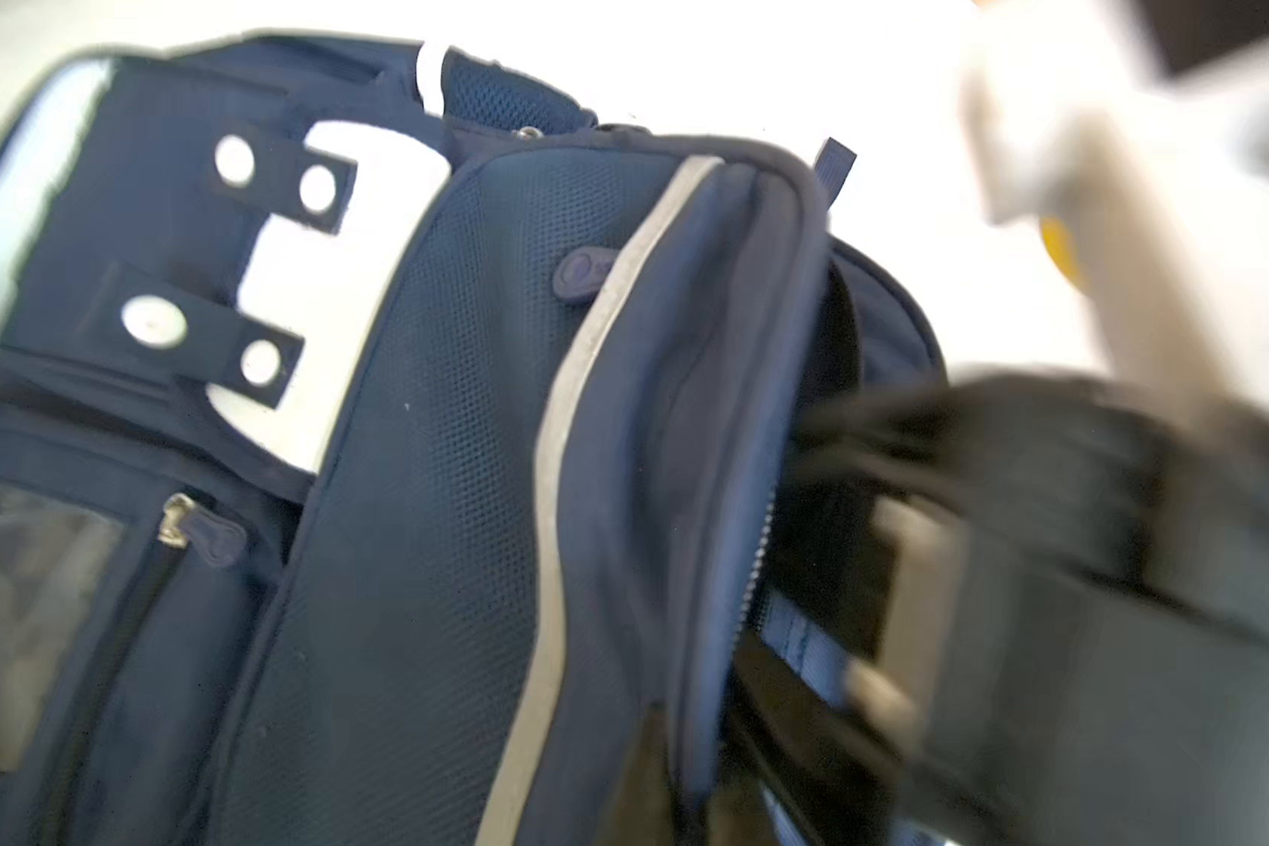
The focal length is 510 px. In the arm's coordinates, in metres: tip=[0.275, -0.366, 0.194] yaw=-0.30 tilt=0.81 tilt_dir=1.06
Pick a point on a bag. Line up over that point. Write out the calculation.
Bag: pixel (439, 465)
Going straight down, the gripper lands at: (692, 730)
Offset right in the image ~ -0.066 m
Offset up in the image ~ 0.060 m
Image right, in the arm's axes = (cos(yaw), sin(yaw)) = (cos(-0.30), sin(-0.30)) = (0.955, -0.296)
Image up, in the arm's axes = (-sin(yaw), cos(yaw)) = (0.296, 0.955)
Move = offset right * image right + offset up * image up = -0.066 * (0.955, -0.296) + 0.060 * (0.296, 0.955) = (-0.045, 0.077) m
Target = tip + move = (0.275, -0.366) + (-0.045, 0.077) = (0.230, -0.289) m
Length of the move = sqrt((-0.045)**2 + 0.077**2) = 0.089 m
Lined up to begin with (within 0.02 m)? 0.089 >= 0.02, so no
